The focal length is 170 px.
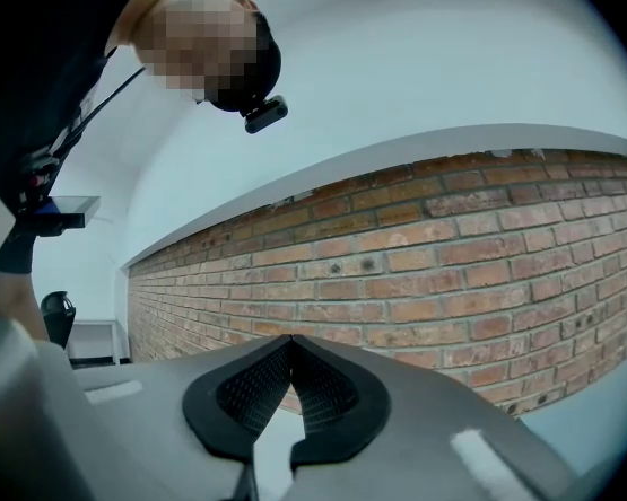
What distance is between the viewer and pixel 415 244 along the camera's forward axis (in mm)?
381

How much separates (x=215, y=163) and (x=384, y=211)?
61.5cm

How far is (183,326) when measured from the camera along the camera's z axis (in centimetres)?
72.2

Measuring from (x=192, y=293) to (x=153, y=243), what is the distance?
16.89 inches

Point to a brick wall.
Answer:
(477, 267)

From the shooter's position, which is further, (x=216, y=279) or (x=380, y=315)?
(x=216, y=279)

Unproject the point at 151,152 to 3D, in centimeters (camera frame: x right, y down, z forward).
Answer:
(-184.4, -118.6, 132.0)

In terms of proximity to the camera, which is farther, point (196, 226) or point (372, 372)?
point (196, 226)

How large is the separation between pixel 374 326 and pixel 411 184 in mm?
371

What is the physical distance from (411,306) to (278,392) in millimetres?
378

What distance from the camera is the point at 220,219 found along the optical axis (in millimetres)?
588

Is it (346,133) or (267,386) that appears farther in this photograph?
(346,133)

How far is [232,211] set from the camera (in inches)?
21.30

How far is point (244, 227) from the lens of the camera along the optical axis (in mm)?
620

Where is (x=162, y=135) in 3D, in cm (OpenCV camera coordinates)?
(-159.9, -128.7, 122.7)

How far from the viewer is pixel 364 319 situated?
39.9 cm

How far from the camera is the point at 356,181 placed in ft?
1.520

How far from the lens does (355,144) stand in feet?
1.080
